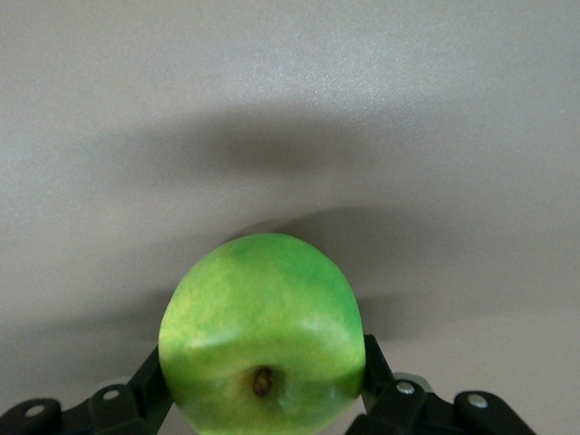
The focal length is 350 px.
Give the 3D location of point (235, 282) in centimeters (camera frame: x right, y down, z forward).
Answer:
(-1.9, 2.1, 11.6)

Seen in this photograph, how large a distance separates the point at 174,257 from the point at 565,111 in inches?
7.60

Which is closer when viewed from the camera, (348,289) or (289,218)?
(348,289)

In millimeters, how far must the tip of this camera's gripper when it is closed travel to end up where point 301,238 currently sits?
53

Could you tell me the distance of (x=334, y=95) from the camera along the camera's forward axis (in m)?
0.154

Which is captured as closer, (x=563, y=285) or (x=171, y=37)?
(x=171, y=37)

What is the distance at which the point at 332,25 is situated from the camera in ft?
0.482

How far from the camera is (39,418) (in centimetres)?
9.6

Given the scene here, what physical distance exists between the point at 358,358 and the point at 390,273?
64 millimetres

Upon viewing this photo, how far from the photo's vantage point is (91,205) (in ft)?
0.562

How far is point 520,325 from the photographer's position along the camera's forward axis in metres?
0.180

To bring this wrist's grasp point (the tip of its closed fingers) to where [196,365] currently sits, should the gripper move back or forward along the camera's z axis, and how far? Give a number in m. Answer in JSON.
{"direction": "back", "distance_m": 0.051}

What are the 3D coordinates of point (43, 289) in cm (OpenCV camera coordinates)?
(-13.2, 3.8, 18.5)

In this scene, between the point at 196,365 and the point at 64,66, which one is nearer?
the point at 196,365

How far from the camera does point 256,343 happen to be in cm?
11.0

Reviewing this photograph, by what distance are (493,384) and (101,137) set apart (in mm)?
239

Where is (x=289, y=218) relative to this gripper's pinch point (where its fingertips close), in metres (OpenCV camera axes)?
(0.010, -0.060, 0.005)

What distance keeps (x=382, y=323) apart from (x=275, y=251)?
0.289 feet

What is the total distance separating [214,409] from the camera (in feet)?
0.384

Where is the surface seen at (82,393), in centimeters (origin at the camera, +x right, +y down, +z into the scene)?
(-12.2, 10.2, 20.1)

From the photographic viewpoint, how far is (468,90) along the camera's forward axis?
15.1cm

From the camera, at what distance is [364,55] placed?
5.89 inches

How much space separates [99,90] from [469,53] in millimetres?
163

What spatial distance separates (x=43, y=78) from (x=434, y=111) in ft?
0.578

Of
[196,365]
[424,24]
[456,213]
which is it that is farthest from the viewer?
[456,213]

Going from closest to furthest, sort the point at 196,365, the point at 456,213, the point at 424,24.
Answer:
the point at 196,365
the point at 424,24
the point at 456,213

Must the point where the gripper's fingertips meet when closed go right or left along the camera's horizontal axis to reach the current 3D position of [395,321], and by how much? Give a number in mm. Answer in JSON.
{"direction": "right", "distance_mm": 64}
